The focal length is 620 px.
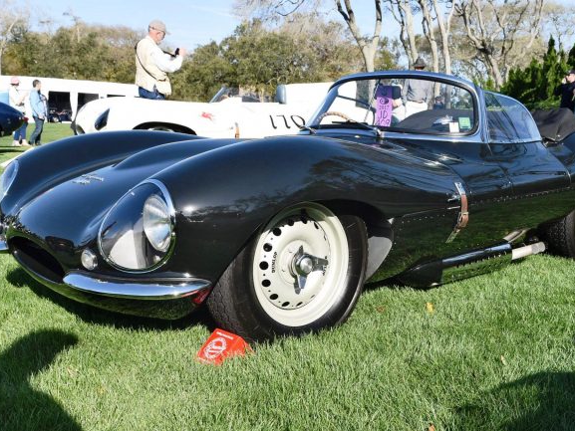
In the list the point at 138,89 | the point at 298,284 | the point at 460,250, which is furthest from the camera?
the point at 138,89

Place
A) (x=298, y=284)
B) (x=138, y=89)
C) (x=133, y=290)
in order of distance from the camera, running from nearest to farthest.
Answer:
(x=133, y=290) → (x=298, y=284) → (x=138, y=89)

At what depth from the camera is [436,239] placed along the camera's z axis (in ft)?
9.74

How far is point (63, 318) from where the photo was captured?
2.94 metres

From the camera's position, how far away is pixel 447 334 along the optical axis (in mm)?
2682

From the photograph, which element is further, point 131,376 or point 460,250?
point 460,250

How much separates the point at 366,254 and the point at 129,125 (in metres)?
5.36

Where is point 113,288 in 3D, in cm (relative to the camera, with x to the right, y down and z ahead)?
(-64, 27, 228)

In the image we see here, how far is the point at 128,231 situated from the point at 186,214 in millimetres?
270

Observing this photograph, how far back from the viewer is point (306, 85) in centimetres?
1267

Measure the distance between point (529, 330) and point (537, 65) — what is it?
866 inches

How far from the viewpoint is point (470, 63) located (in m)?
51.7

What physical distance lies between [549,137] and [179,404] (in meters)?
3.13

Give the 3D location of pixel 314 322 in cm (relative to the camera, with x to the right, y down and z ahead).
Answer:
(12, 47, 270)

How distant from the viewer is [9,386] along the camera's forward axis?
7.19 feet

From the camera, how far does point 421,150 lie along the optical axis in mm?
3288

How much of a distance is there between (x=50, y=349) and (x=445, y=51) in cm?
2135

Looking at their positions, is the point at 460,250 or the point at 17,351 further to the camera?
the point at 460,250

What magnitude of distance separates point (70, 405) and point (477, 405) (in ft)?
4.47

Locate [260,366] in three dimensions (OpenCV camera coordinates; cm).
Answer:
(-10, 57, 233)

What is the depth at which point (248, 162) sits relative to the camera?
2446 millimetres

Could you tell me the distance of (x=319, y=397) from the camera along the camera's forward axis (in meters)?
2.11
